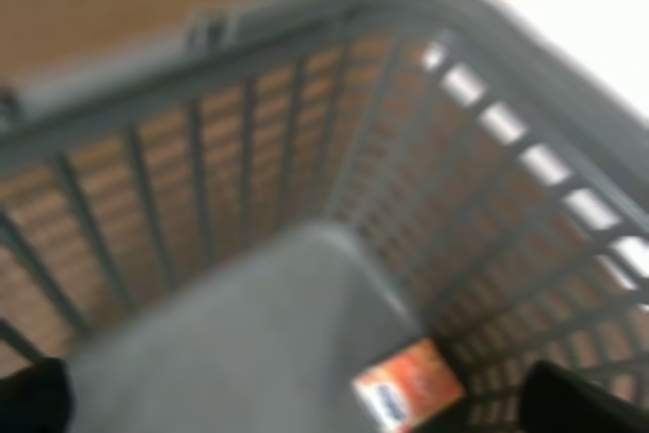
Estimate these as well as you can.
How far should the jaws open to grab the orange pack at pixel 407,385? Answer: 8.1 cm
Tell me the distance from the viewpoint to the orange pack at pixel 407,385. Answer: 39.7 cm
